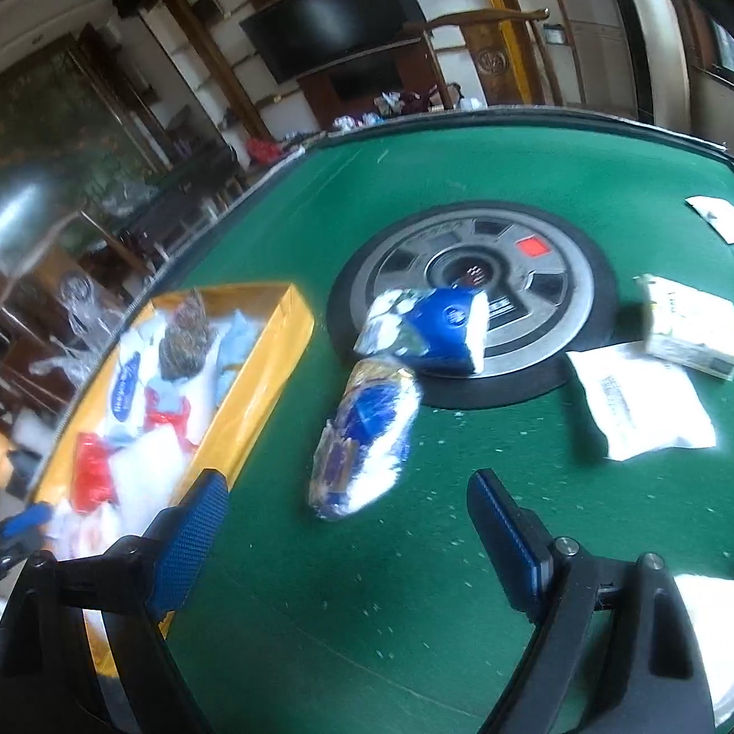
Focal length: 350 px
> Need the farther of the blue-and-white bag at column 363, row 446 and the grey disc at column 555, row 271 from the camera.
The grey disc is further away.
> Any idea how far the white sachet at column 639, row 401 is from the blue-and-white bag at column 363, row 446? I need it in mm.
Around 151mm, point to point.
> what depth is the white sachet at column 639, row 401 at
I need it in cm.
That's 13.3cm.
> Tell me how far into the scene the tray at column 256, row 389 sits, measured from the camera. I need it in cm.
22.2cm from the camera.
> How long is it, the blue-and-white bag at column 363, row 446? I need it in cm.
Roughly 8.7cm.
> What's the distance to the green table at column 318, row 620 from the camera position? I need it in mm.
Its depth is about 147mm.
